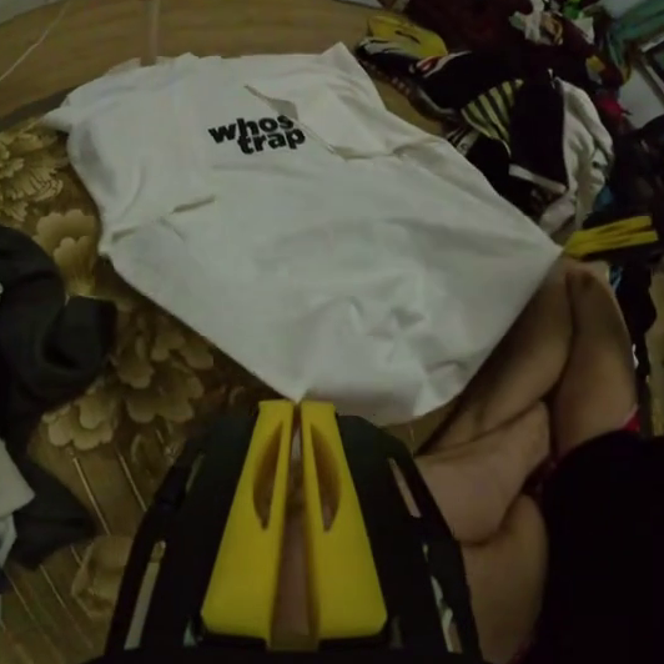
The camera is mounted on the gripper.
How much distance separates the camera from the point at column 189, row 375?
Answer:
Its depth is about 0.412m.
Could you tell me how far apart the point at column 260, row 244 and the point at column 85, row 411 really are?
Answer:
0.311m or so.
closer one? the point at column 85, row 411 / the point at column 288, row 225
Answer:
The point at column 85, row 411, it seems.
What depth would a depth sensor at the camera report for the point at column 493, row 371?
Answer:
It's roughly 0.554m from the lens.
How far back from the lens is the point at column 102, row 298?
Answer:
Around 0.394m.
